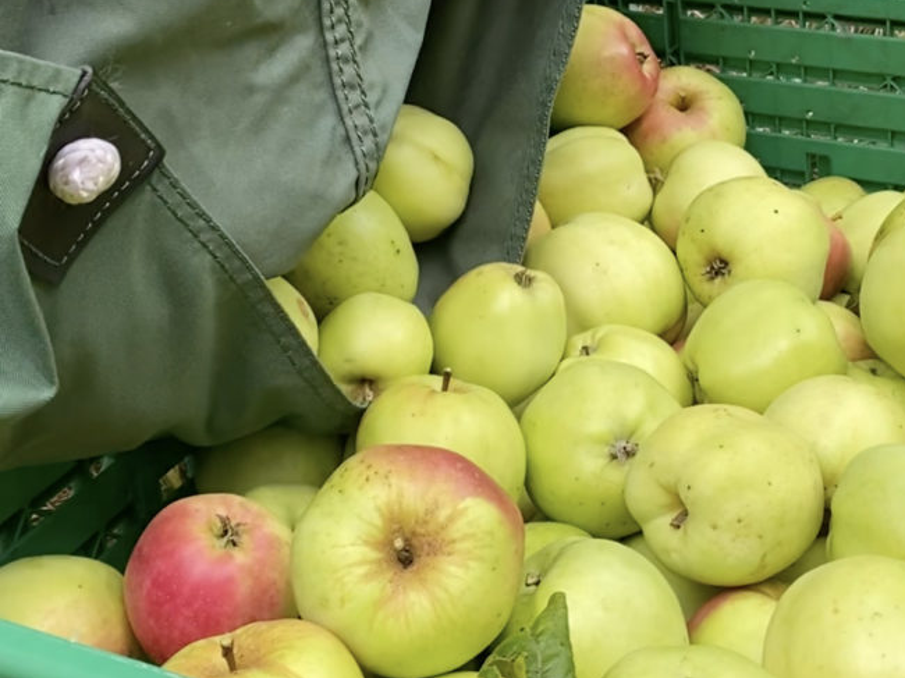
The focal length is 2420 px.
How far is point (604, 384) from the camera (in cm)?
95.8
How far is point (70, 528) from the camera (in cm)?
89.6
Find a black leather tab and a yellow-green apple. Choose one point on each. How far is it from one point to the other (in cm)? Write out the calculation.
Black leather tab: pixel (77, 222), depth ≈ 75.8 cm
Yellow-green apple: pixel (408, 560), depth ≈ 83.3 cm
Offset across the image ≈ 15.7 cm
Depth offset = 83.3 − 75.8 = 7.5 cm
Straight-line distance = √(offset across the image² + depth offset²) = √(15.7² + 7.5²) = 17.4 cm
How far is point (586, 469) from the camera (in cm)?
93.5
